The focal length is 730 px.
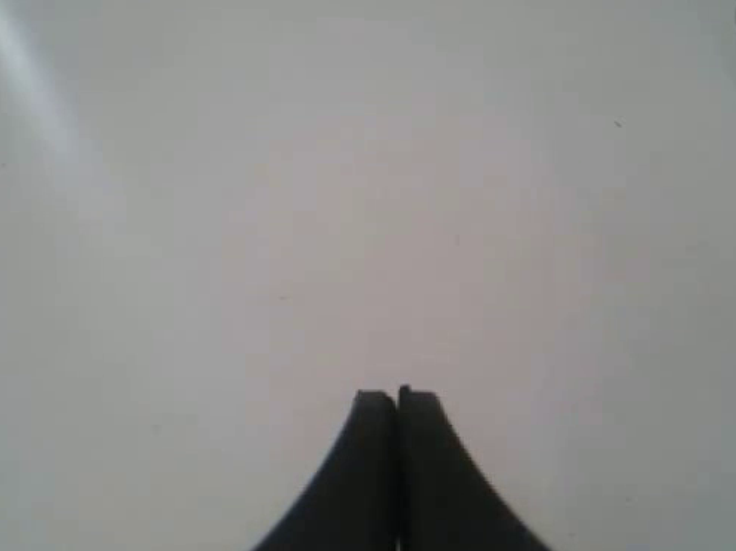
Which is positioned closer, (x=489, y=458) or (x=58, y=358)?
(x=489, y=458)

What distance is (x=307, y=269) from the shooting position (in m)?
0.340

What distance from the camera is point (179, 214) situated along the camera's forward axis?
0.385 metres

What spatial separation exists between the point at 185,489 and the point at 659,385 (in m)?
0.175

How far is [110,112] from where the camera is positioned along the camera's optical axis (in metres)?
0.476

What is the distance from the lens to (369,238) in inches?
13.79

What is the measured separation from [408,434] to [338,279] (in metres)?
0.233

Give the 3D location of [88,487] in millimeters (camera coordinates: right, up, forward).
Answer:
(-100, -76, 271)

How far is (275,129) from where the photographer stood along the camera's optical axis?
43.3 cm

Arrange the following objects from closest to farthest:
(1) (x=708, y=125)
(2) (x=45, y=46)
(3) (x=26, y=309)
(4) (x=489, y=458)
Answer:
(4) (x=489, y=458) → (3) (x=26, y=309) → (1) (x=708, y=125) → (2) (x=45, y=46)

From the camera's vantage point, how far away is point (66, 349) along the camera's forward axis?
32.3 cm

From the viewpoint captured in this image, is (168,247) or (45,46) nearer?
(168,247)

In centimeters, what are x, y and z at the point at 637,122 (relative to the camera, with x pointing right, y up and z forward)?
(14.4, 8.2, 38.9)

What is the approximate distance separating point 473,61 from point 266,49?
14.9 centimetres

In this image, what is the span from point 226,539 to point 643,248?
20.8 cm

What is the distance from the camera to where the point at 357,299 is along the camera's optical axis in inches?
12.66

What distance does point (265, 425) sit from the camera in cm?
28.0

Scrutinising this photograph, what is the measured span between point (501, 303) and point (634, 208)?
8.7cm

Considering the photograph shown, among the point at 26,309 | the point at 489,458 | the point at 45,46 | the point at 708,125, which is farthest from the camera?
the point at 45,46

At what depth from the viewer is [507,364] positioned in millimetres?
284

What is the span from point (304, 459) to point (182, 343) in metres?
0.084

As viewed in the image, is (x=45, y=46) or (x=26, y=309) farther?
(x=45, y=46)

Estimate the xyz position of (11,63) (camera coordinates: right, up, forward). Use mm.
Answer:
(-267, 160, 555)
